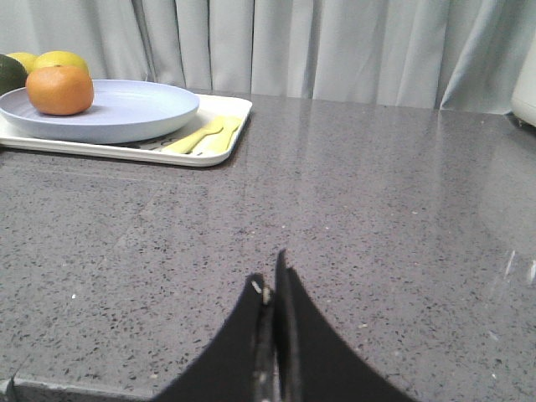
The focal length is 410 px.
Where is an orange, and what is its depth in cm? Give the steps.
Location: (60, 90)
Opposite edges: (59, 65), (59, 115)
Apparent size = 115 − 65 = 50 px
Actual size ≈ 5.8 cm
Distance from the camera = focal length × actual size / apparent size = 410 × 5.8 / 50 = 47.6 cm
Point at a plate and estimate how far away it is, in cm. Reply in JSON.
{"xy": [129, 110], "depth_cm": 56.6}
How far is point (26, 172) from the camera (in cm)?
38.0
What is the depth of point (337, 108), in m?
0.696
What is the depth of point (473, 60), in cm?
68.5
